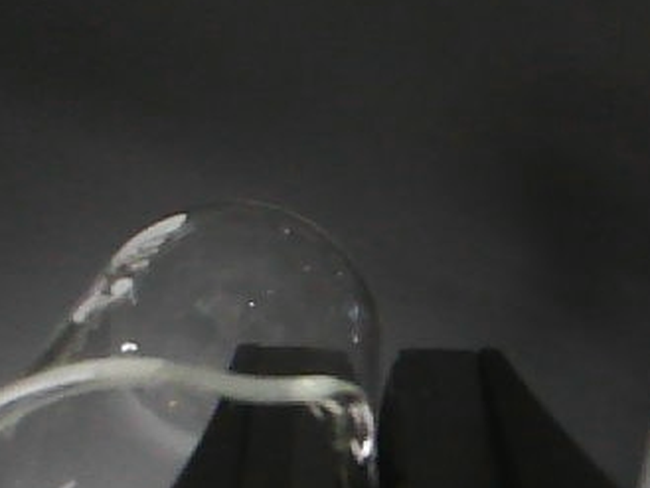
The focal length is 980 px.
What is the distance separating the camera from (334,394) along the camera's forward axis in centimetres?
10.8

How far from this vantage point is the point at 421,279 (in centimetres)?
28.9

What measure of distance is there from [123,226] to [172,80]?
0.049m

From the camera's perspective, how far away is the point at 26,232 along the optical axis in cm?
31.5

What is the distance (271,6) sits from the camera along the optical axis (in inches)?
12.06

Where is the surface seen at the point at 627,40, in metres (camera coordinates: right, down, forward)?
(0.089, -0.060, 0.283)

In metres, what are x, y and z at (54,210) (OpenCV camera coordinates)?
(-0.086, -0.011, 0.315)

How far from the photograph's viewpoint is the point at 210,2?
0.311 meters

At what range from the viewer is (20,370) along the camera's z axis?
311 mm

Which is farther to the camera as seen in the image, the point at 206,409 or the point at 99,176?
the point at 99,176

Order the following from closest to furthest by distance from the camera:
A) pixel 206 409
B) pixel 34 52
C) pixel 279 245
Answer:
pixel 206 409 → pixel 279 245 → pixel 34 52

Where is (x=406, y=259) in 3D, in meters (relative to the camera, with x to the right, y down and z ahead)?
(0.024, 0.005, 0.291)

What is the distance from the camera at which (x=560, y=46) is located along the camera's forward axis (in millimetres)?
287

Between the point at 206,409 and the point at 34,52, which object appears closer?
the point at 206,409

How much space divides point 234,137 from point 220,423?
0.690 feet

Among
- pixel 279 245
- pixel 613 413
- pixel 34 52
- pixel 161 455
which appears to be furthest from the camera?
pixel 34 52

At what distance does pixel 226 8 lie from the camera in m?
0.309

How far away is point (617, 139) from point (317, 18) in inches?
3.90

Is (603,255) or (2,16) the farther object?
(2,16)

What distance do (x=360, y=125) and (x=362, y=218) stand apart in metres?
0.029

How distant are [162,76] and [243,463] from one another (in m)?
0.233

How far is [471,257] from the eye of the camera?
287mm

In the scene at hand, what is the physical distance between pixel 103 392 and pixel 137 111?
0.544 ft
